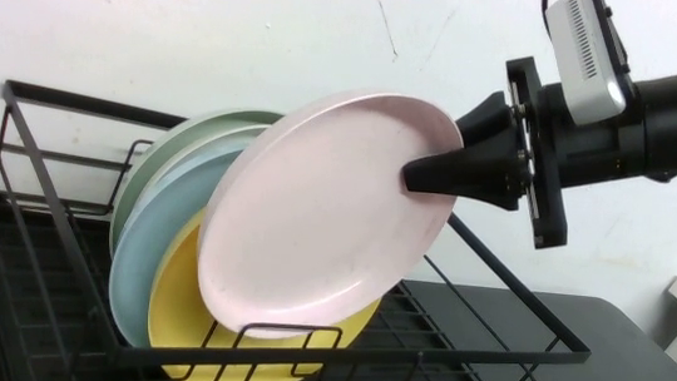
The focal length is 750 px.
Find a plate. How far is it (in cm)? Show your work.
Position in the image: (314, 226)
Edges: (218, 319), (431, 106)
Size in pixels = sqrt((431 - 218)^2 + (319 - 106)^2) = 301 px
Actual size: about 19.1 cm
Depth = focal length * actual size / size in pixels = 750 * 19.1 / 301 = 47.6 cm
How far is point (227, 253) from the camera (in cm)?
47.3
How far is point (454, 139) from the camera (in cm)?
48.5
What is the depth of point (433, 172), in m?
0.488
